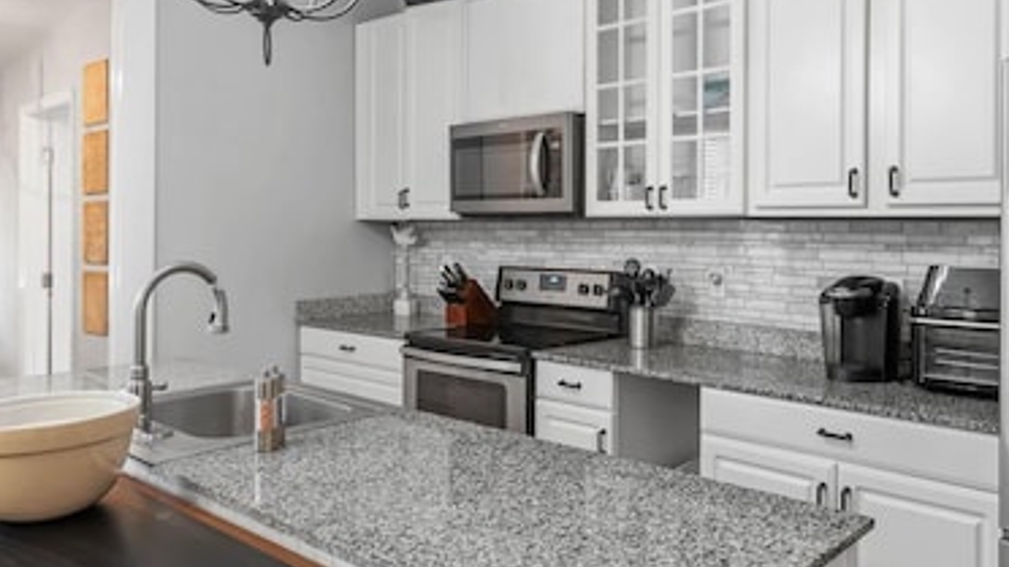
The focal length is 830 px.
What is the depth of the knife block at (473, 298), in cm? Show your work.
Edge pixels: (445, 307), (496, 307)
True span ≈ 22.9 cm
Span in pixels = 496 - 445 = 51 px
Depth = focal length × true span / span in pixels = 830 × 22.9 / 51 = 372.7 cm
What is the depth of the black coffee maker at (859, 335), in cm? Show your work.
Edge pixels: (859, 275), (859, 382)
True span ≈ 32.2 cm
Span in pixels = 382 - 275 = 107 px
Depth = focal length × true span / span in pixels = 830 × 32.2 / 107 = 249.8 cm
